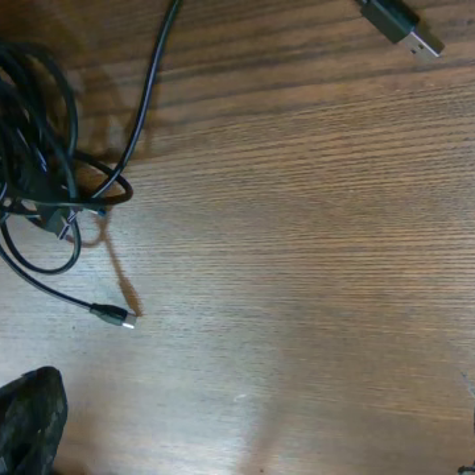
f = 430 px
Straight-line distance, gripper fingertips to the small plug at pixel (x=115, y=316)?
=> Approx. 20.4 cm.
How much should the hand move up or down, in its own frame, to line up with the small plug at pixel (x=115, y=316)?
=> Down 8.8 cm.
